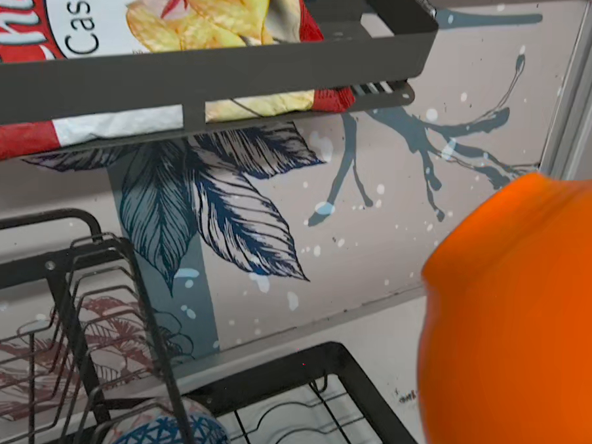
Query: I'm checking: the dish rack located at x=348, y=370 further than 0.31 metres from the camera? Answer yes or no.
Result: yes
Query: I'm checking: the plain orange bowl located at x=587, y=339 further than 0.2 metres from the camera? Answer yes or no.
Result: no
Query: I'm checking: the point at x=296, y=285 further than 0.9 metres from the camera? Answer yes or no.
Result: no
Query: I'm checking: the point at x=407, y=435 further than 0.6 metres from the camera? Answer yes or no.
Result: no
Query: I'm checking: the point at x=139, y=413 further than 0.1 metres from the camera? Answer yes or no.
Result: yes
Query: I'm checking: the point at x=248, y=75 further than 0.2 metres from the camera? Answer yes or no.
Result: yes
